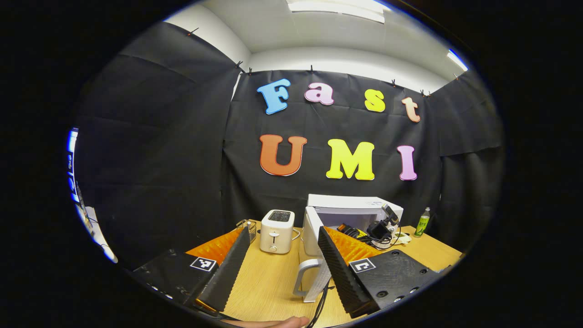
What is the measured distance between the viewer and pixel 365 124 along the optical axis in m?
0.90

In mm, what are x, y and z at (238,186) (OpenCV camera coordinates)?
(-337, 149, 904)

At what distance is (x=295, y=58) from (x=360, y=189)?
1.45 meters

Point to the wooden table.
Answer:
(268, 287)

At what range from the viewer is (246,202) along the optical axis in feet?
2.96

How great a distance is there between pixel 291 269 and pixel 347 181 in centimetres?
67.6

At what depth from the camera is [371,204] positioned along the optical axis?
513 mm

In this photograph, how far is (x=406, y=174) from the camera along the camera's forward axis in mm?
778

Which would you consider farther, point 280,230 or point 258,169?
point 258,169

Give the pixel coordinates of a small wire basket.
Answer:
(248, 223)

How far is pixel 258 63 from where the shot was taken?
1.10 m

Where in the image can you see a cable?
(319, 305)

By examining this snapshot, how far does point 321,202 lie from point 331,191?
13.96 inches

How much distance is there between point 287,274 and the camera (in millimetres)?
337

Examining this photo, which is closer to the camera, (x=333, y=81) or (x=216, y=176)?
(x=216, y=176)

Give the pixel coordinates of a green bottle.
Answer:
(423, 222)

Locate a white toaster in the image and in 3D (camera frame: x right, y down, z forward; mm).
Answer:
(276,230), at (-46, 249, 456)

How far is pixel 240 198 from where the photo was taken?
901mm

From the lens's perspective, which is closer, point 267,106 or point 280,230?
point 280,230

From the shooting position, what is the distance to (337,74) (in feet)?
3.16

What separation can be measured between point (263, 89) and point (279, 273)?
1.25m

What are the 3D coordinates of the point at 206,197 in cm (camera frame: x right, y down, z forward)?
(-50.1, 20.8, 75.5)

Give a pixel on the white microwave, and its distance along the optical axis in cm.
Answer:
[355,207], 47.2 cm
